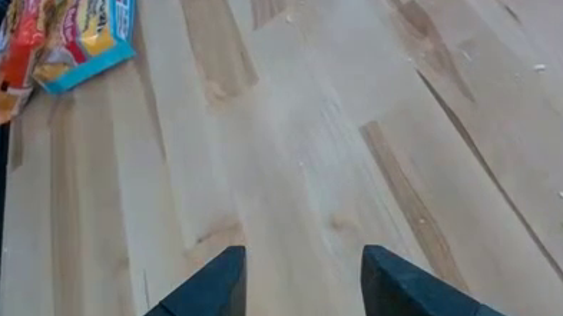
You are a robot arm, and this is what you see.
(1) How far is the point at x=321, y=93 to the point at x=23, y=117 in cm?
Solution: 34.8
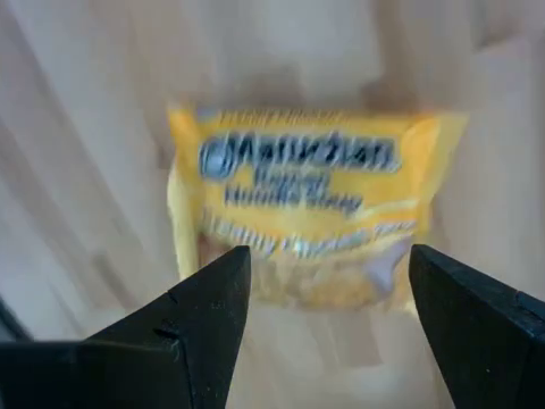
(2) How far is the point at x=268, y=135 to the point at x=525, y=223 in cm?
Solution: 15.3
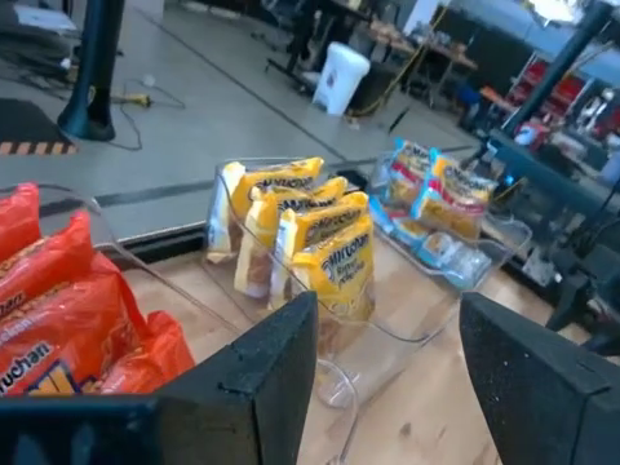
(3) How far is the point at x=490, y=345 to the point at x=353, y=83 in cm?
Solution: 427.9
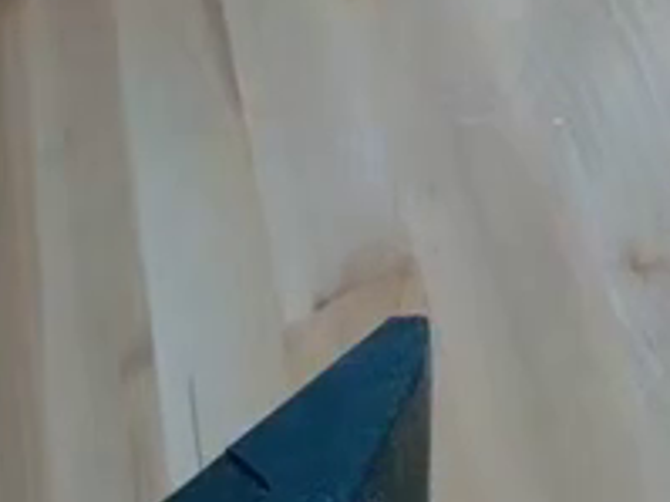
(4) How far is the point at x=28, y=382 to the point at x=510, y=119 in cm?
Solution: 17.8
